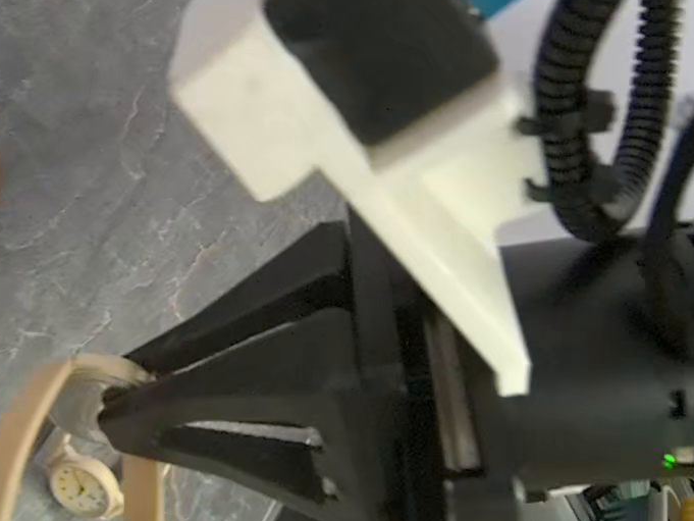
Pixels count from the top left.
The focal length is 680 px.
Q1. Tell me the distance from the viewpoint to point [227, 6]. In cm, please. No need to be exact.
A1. 10 cm.

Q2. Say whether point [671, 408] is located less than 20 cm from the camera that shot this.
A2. Yep.

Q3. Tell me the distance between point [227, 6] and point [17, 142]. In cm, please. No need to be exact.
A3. 29 cm.

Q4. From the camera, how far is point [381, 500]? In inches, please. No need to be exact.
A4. 6 in.

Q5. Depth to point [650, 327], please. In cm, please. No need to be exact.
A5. 15 cm.

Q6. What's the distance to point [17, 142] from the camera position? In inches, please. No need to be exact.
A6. 14 in.

